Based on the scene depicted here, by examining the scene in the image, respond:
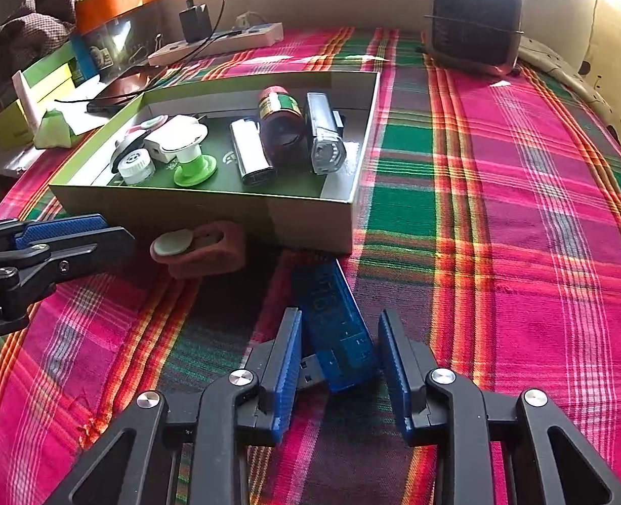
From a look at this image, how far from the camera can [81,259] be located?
9.8 centimetres

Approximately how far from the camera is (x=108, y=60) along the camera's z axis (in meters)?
0.49

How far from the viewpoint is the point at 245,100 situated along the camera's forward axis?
245mm

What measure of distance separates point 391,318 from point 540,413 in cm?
6.1

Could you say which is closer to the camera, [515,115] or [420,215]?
[420,215]

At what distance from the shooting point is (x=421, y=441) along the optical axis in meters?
0.06

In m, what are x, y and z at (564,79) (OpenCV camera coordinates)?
(0.350, -0.241, 0.274)

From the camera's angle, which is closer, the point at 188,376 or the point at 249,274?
the point at 188,376

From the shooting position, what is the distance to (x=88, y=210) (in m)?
0.19

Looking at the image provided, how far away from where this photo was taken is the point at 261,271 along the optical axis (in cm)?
15.3

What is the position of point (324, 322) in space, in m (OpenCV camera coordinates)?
(0.005, 0.027, 0.119)

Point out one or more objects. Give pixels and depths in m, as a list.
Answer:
- small grey heater (477,22): 0.236 m
- open green box (309,217): 0.136 m
- pale round lid (174,242): 0.143 m
- blue translucent USB stick (335,320): 0.119 m
- black adapter (195,24): 0.403 m

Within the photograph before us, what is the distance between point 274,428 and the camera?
65 millimetres

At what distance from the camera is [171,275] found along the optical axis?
0.16 meters

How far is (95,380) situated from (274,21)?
0.65 metres

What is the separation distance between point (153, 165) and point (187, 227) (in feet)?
0.29

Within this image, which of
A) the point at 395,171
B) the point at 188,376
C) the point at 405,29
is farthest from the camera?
the point at 405,29

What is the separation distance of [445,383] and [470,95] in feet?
0.93
